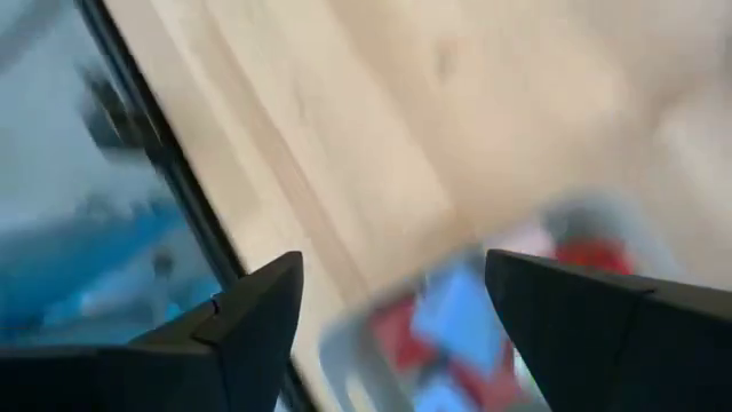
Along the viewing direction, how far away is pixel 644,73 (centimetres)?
It's about 24.4 centimeters away.
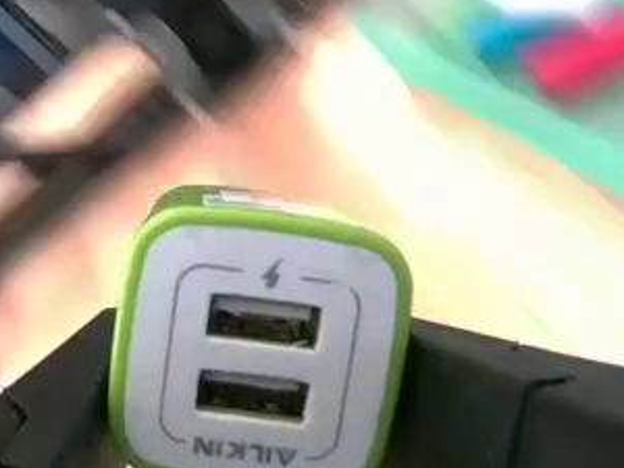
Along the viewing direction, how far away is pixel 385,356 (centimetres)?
It's about 7.7 centimeters away.
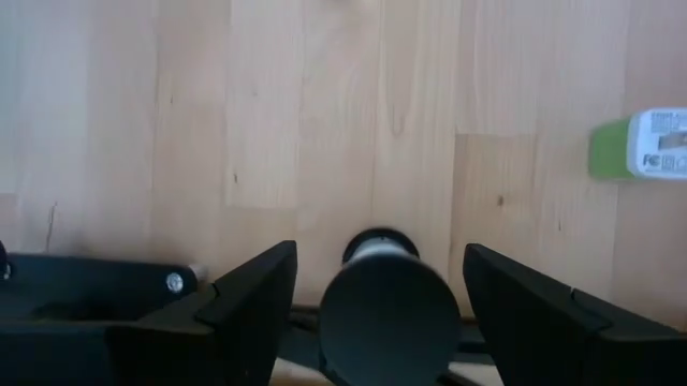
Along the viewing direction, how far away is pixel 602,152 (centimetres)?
It's about 18.9 centimeters away.
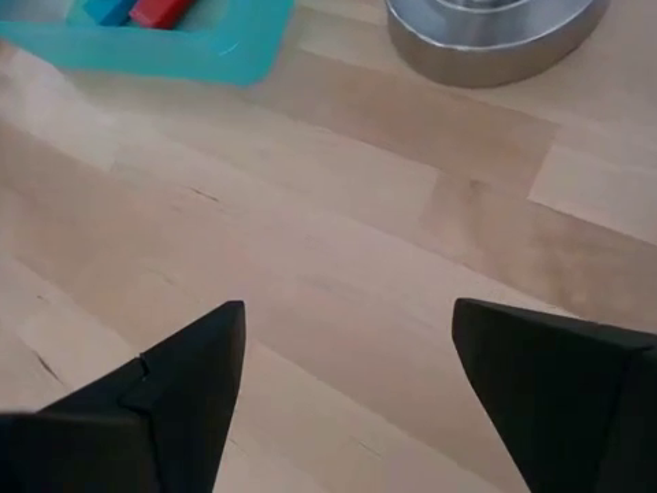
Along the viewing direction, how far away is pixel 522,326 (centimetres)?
It's about 8.2 centimeters away.
